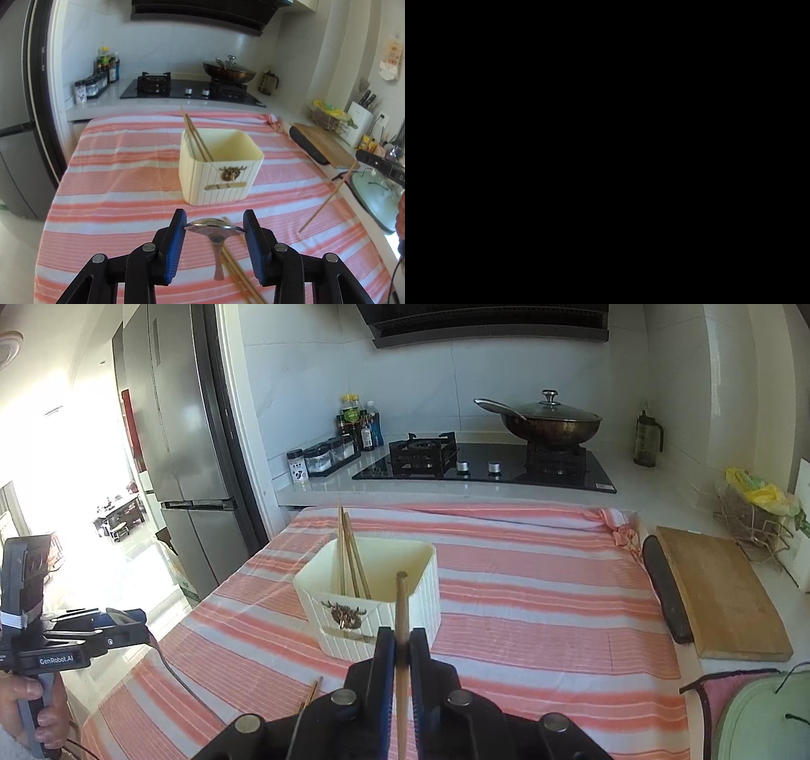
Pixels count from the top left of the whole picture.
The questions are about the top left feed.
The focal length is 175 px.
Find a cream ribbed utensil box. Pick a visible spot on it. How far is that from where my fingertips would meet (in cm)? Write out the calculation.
Where the fingertips would meet: at (213, 215), depth ≈ 13.1 cm
Cream ribbed utensil box: at (219, 166), depth ≈ 32.4 cm
Forward = object depth − fingertip depth = 32.4 − 13.1 = 19.3 cm
Right of the fingertips ≈ 1.2 cm
Down from the fingertips ≈ -4.1 cm
Distance = √(forward² + right² + down²) = √(19.3² + 1.2² + (-4.1)²) = 19.8 cm
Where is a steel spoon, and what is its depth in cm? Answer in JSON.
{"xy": [214, 226], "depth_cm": 11.9}
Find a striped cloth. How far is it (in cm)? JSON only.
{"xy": [116, 180], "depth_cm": 38.6}
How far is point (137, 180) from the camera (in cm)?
40.2
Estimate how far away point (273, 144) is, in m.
0.684
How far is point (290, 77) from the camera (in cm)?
99.5
